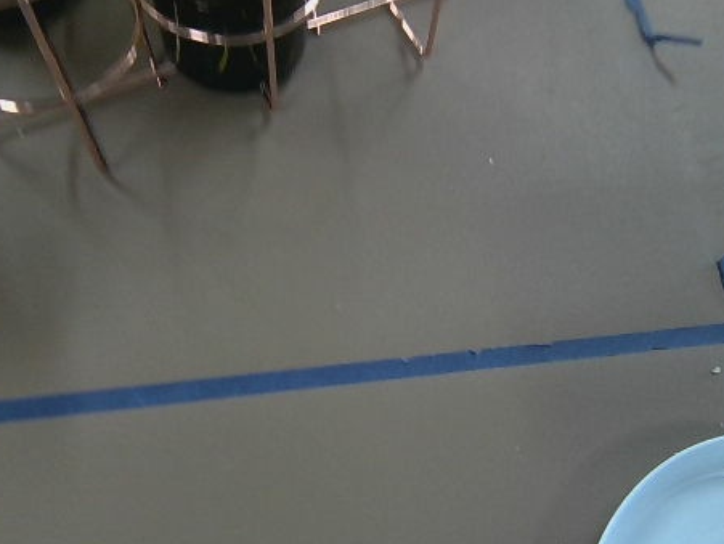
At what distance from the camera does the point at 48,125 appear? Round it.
36 cm
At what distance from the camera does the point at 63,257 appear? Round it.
34 cm
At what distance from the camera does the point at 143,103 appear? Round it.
37 cm
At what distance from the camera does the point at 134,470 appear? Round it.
30 cm
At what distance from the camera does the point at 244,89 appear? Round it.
38 cm
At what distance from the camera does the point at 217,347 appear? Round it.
33 cm
